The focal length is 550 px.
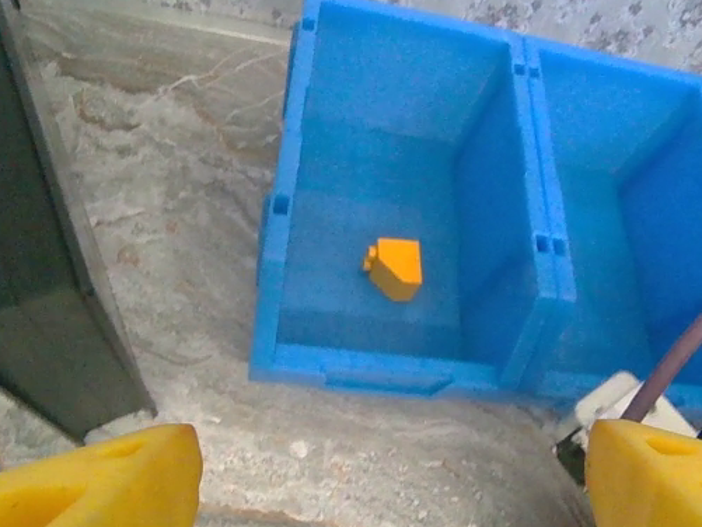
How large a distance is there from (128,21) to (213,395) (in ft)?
1.07

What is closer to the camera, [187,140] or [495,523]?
[495,523]

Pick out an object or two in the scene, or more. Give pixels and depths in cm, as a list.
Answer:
- dark upright panel (13, 189): 18.6 cm
- orange brick (395, 268): 36.0 cm

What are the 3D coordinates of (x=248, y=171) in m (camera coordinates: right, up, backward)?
(-0.076, 0.069, -0.417)

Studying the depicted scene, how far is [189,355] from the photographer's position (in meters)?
0.35

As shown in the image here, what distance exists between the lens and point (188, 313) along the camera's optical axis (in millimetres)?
360

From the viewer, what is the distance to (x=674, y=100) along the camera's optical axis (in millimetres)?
400

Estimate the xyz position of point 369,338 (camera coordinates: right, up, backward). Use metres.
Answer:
(0.013, -0.050, -0.370)

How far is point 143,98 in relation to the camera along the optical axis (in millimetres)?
430

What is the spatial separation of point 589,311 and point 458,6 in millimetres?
293

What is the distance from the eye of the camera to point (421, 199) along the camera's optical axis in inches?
16.88

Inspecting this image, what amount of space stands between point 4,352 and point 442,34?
313mm

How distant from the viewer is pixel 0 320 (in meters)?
0.17

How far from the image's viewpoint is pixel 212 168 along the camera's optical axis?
16.21 inches

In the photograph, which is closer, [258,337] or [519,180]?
[258,337]

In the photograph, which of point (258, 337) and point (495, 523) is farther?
point (495, 523)

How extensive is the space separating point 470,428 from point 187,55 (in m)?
0.37

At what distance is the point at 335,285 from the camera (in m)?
0.38
